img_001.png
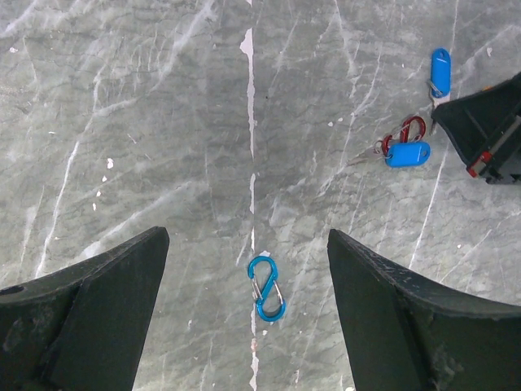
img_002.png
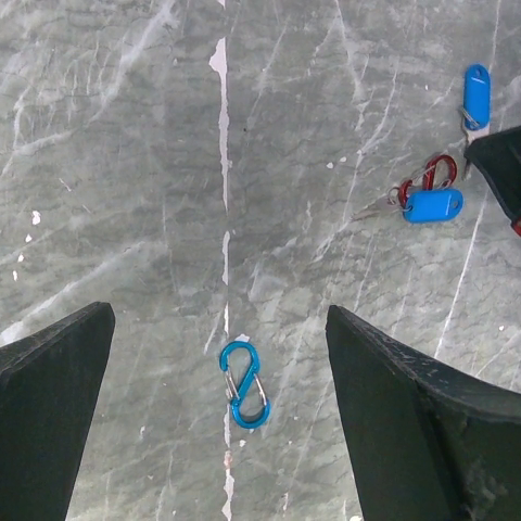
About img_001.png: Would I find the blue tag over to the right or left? right
